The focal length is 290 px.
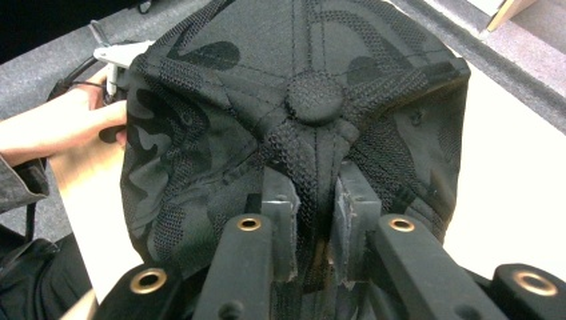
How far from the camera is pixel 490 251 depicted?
0.338 metres

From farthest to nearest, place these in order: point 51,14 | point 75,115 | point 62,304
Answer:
point 51,14
point 62,304
point 75,115

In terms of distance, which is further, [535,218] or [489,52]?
[489,52]

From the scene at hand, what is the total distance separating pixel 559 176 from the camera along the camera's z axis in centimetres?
37.7

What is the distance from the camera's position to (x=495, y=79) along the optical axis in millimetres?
1236

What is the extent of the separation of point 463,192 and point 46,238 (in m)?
1.193

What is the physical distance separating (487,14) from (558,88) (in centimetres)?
41.9

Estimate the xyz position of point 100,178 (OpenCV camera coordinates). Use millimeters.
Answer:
(-246, 25, 391)

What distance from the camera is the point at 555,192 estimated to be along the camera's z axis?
14.48 inches

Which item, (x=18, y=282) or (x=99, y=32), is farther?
(x=99, y=32)

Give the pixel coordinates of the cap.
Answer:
(314, 100)

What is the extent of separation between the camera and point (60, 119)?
309 millimetres

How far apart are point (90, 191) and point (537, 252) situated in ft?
1.834

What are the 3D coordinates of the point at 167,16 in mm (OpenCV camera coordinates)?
(-571, -712, 1432)

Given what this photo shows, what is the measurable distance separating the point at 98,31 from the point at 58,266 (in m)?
1.304

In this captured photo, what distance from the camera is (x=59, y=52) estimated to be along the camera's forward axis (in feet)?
4.247

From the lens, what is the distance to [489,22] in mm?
1256

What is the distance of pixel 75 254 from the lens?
16.42 inches
